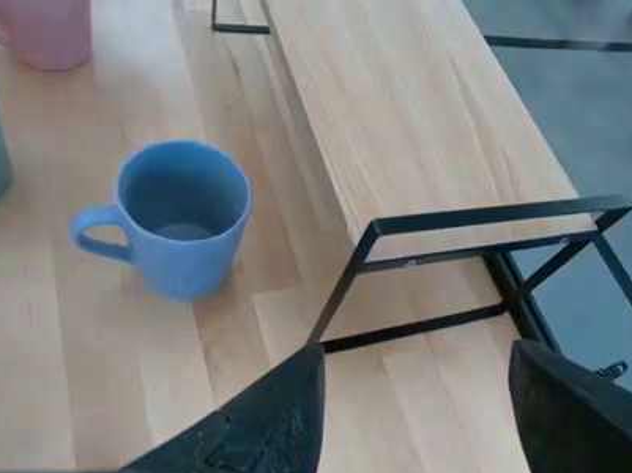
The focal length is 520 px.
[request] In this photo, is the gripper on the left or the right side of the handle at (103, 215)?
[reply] right
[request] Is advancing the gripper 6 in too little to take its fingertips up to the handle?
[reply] yep
